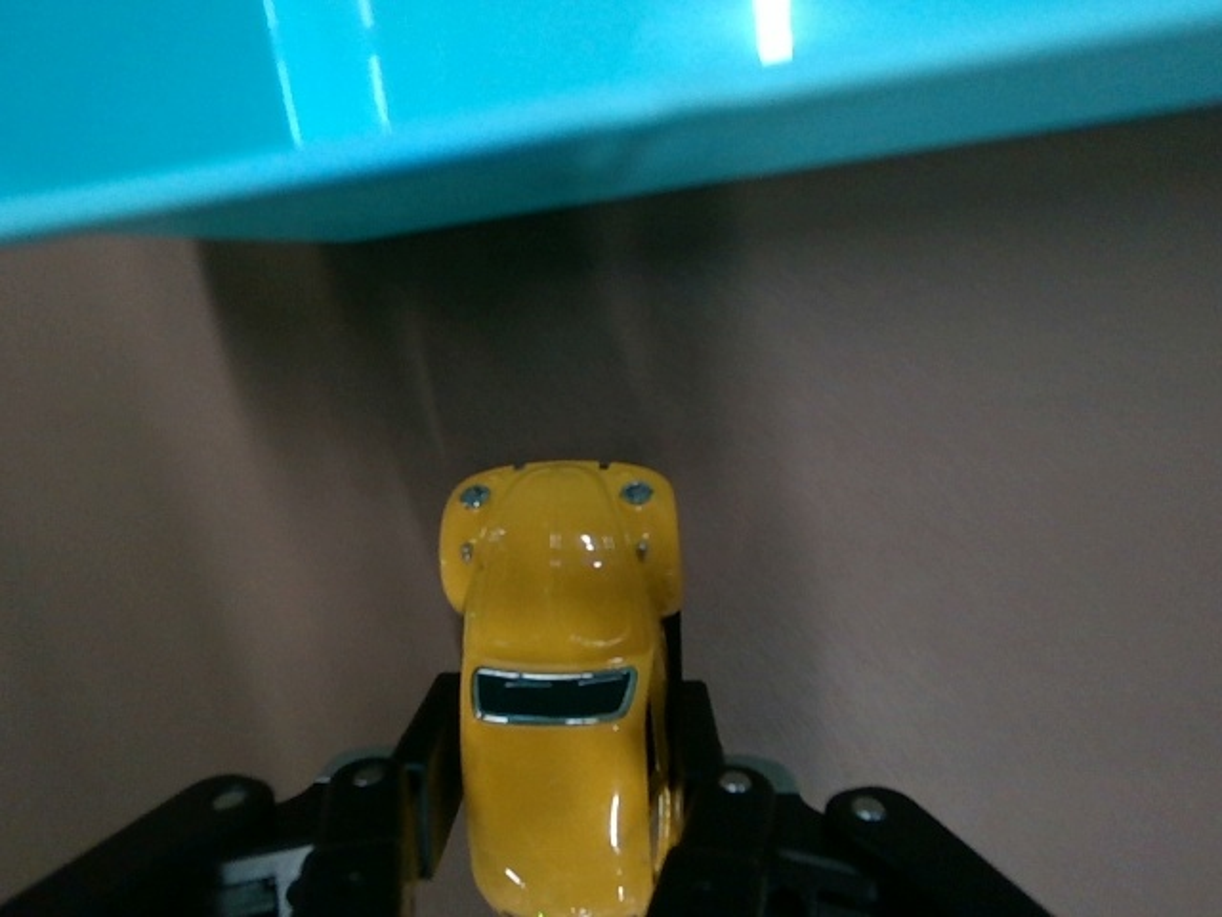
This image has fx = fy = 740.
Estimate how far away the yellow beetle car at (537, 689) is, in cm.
13.6
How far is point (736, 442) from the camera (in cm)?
18.2
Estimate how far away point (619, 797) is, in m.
0.129
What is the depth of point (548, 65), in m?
0.170
